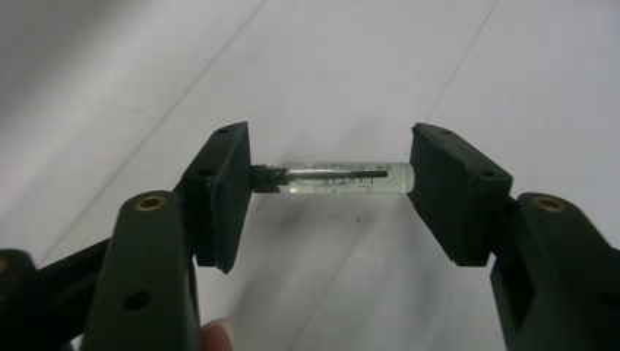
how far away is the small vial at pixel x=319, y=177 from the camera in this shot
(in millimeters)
That's 91 mm.

